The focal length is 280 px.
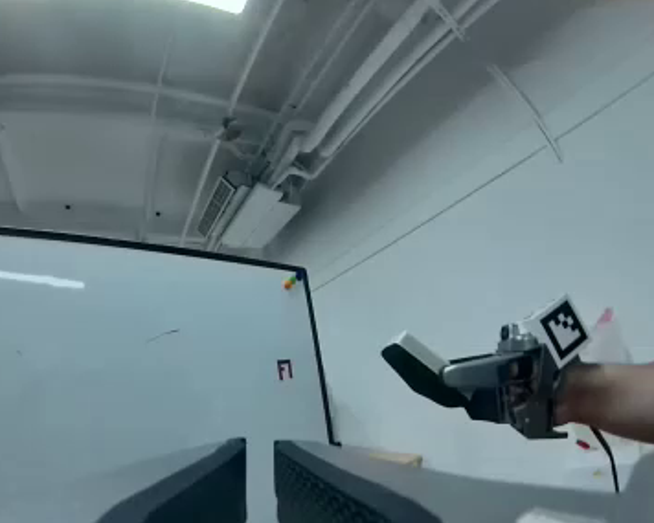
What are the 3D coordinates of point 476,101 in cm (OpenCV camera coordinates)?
(99.4, -103.2, 169.2)

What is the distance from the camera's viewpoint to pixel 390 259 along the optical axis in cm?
203.7

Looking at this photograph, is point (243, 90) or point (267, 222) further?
point (267, 222)

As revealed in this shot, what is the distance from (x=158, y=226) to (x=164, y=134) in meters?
1.351

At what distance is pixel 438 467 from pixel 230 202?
252.5 centimetres

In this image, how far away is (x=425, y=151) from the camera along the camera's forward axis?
195.7cm

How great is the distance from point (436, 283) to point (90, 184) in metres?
3.310

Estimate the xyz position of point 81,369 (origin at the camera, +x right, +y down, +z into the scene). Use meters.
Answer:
(-0.469, 0.203, 0.374)

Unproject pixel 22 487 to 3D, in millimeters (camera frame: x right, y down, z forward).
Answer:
(-510, 389, 194)

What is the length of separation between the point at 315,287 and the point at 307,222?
2.243ft

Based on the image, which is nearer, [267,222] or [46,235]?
[46,235]

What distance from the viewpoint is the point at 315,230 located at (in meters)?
2.717

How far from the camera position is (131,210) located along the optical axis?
279.3 cm

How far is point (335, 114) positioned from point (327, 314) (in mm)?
1541

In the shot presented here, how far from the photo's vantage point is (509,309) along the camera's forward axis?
140.3 centimetres

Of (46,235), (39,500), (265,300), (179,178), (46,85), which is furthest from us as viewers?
(179,178)

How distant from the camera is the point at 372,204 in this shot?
7.406 feet

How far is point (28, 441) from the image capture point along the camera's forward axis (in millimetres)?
242

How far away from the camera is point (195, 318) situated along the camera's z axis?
607mm

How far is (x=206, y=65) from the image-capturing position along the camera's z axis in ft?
5.882

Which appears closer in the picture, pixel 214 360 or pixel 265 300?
pixel 214 360

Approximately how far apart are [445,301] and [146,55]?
2.624 m

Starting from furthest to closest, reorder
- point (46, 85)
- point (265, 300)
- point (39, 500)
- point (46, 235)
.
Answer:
point (46, 85) → point (265, 300) → point (46, 235) → point (39, 500)
